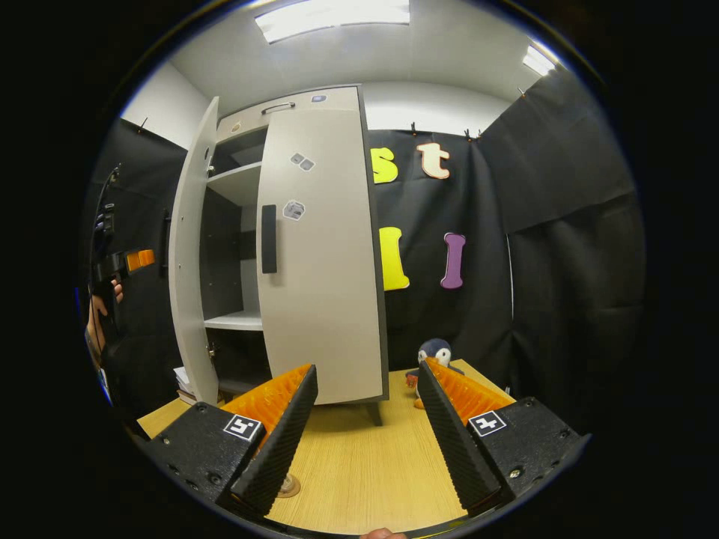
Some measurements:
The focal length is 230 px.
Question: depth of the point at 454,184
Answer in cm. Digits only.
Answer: 95.9

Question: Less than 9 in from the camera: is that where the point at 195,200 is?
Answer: No.

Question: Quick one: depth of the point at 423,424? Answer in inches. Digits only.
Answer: 15.7

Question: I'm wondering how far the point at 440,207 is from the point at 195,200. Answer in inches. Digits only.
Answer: 38.2

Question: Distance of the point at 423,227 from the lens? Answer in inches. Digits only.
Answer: 37.7

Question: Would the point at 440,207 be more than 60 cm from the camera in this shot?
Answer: Yes.

